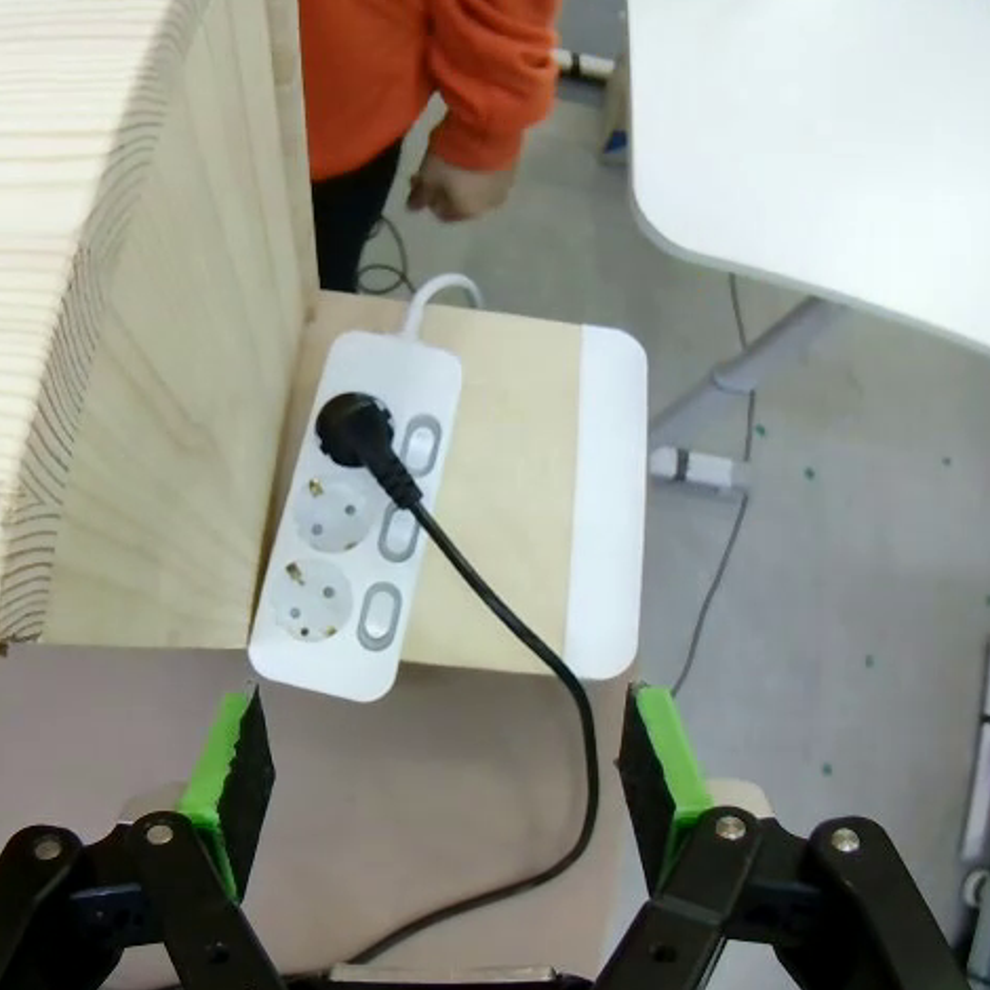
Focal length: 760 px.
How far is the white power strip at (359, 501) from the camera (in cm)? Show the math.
Actual span ≈ 17.5 cm
Edges: (315, 690), (398, 338)
Span in the image = √((398 - 315)² + (690 - 338)²) = 362 px
Distance from the camera = focal length × actual span / span in the image = 760 × 17.5 / 362 = 36.7 cm
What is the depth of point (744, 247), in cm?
52.5
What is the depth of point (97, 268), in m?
0.11
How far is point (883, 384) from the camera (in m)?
1.53
